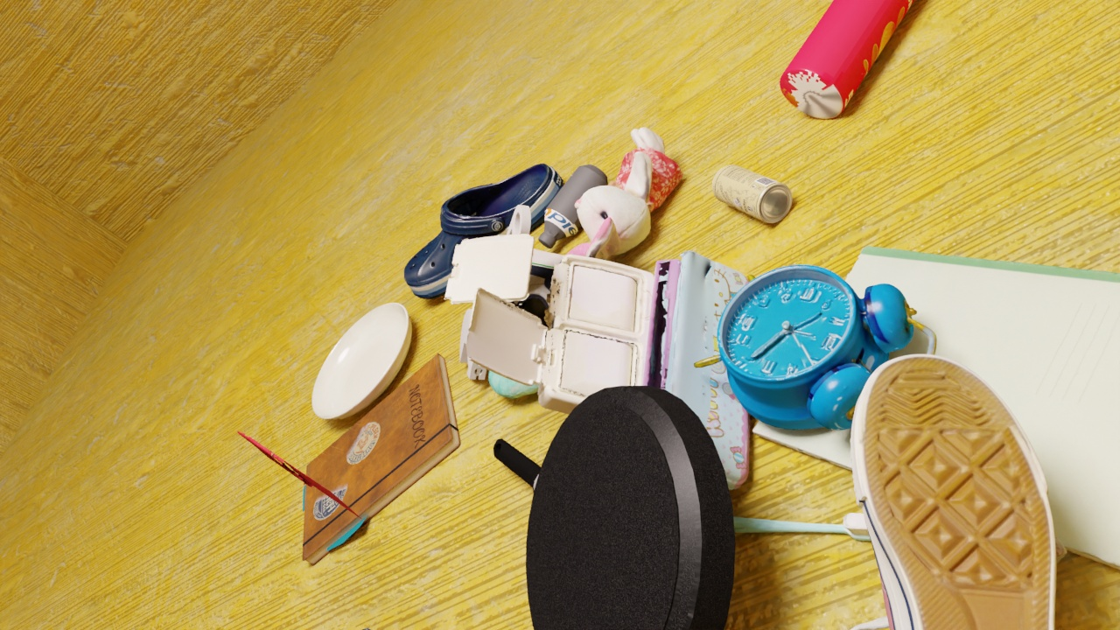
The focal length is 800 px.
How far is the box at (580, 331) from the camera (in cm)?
68.7
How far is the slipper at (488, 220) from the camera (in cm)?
105.7
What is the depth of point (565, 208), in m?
0.932
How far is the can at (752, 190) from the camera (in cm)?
76.1
